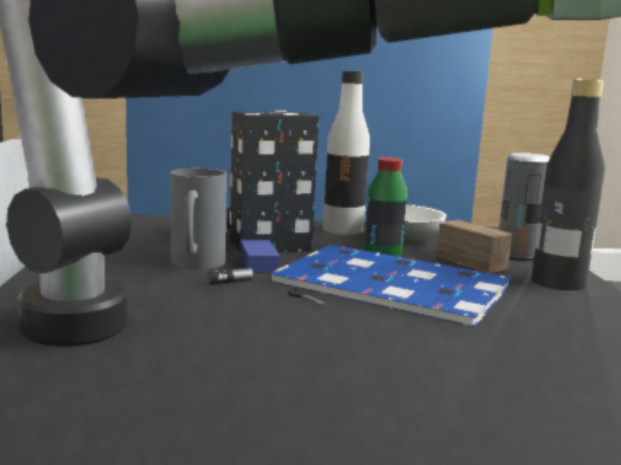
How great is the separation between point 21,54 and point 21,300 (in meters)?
0.206

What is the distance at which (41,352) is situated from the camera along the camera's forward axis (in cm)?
53.9

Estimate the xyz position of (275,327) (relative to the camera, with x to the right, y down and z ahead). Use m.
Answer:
(-0.033, 0.089, 0.622)

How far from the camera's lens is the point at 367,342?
602 millimetres

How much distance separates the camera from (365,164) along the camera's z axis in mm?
972

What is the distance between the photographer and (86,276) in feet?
1.847

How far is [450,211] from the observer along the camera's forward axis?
139.6 cm

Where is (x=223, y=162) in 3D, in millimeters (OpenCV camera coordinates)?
(-177, -143, 1348)

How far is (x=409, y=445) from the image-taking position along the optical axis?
1.446 feet

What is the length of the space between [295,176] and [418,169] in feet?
1.878

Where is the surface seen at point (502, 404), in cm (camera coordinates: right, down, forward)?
(14.0, 12.7, 50.4)

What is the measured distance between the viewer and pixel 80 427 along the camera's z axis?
43.3 centimetres

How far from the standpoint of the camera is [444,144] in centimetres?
136.2

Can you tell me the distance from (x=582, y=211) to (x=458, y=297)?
17.6 centimetres

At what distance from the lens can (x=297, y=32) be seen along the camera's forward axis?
12.08 inches

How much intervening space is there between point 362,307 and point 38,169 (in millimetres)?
340
